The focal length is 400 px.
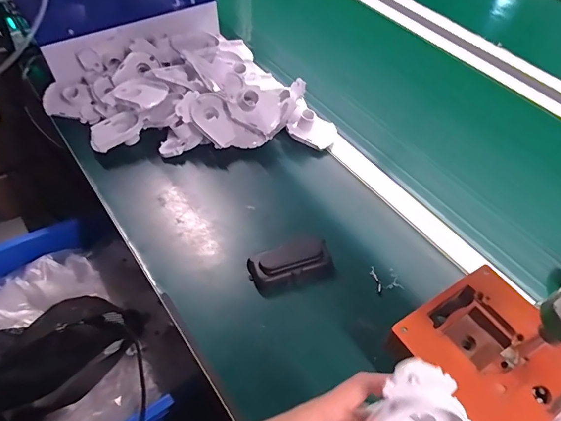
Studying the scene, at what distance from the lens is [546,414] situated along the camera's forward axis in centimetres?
34.0

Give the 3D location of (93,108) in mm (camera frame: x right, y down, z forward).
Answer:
(-309, -167, 692)

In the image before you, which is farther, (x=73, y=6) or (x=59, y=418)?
(x=73, y=6)

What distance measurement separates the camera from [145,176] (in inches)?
24.90

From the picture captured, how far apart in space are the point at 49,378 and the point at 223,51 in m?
0.616

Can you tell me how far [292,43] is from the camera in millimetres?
1690

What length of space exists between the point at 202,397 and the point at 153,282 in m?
0.189

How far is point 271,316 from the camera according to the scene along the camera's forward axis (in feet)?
1.601

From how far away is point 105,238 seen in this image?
2.522 feet

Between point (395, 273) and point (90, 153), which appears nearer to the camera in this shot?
point (395, 273)

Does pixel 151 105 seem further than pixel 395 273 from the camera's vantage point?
Yes

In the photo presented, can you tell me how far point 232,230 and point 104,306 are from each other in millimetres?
258

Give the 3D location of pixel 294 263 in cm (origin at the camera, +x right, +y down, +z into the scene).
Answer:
(1.9, 7.0, 50.7)

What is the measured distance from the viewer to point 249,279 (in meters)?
0.513

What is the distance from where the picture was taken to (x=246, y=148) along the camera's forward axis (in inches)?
25.40

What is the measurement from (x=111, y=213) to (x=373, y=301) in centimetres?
39.2

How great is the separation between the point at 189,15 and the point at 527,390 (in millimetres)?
776

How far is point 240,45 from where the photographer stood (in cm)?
79.2

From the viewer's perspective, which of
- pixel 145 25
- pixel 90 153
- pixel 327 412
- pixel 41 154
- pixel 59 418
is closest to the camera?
pixel 327 412

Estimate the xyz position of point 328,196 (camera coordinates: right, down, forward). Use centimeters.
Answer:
(7.4, -2.0, 60.7)

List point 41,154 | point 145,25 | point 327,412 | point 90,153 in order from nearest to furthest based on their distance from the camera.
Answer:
point 327,412
point 90,153
point 145,25
point 41,154

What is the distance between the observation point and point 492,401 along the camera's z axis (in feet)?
1.154

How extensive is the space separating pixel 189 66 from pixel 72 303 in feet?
1.403
